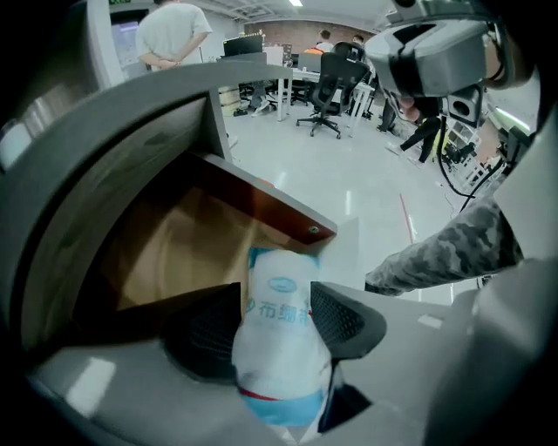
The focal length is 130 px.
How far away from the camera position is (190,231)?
0.125 m

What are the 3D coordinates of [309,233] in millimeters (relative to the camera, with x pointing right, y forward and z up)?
(37, 157, -17)

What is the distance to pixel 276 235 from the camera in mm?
162

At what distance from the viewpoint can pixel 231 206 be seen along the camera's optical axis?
0.504 feet

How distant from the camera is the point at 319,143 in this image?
144.7cm

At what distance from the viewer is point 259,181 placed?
12.7 cm

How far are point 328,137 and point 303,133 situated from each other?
343 millimetres

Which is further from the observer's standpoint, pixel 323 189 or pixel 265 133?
pixel 265 133

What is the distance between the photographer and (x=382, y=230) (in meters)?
0.873

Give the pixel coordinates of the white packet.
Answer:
(281, 341)

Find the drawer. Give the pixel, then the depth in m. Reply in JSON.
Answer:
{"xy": [271, 203], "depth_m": 0.136}

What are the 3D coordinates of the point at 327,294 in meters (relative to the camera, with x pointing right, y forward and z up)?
(0.036, 0.086, -0.056)

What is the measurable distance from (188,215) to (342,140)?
2050mm

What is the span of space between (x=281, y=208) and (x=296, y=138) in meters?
1.693

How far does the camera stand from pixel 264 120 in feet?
5.827

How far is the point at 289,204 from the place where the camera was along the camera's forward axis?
13.2cm

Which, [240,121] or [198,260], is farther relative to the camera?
[240,121]

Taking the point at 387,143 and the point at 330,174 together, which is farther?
the point at 387,143

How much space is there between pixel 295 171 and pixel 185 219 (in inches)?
44.57
